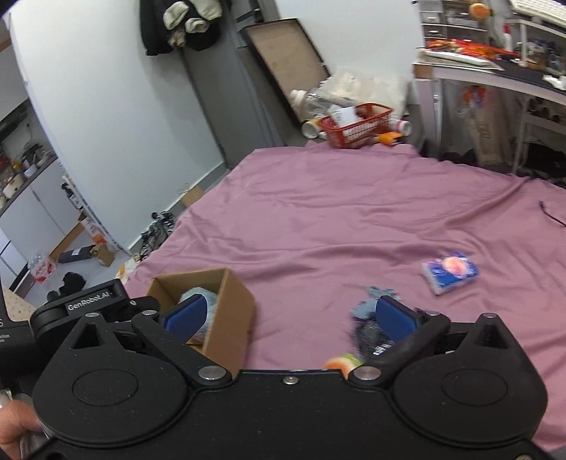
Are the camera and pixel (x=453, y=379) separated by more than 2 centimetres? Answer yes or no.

yes

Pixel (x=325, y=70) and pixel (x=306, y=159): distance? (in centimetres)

Looks like 59.4 centimetres.

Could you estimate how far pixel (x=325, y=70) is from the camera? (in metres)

It's 0.957 metres away.

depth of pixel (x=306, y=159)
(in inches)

Depth: 25.7 inches.

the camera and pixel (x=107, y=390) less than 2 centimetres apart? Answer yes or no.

no

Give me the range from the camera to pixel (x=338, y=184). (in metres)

Roughly 0.548 metres from the viewpoint.

